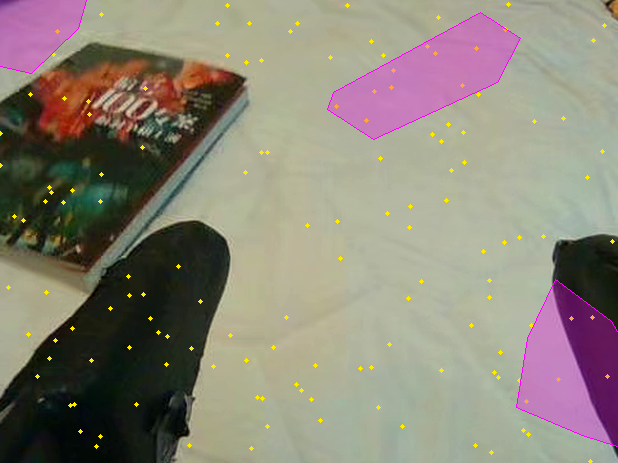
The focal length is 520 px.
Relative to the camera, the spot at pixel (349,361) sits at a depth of 296 millimeters.
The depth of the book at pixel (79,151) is 359 millimeters.
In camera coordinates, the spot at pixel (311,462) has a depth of 274 millimeters.
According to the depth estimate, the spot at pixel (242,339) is 300 millimeters from the camera.
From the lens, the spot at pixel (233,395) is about 286 millimeters away.
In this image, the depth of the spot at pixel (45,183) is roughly 338 millimeters.
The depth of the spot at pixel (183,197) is 364 millimeters.
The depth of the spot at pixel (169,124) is 383 millimeters.
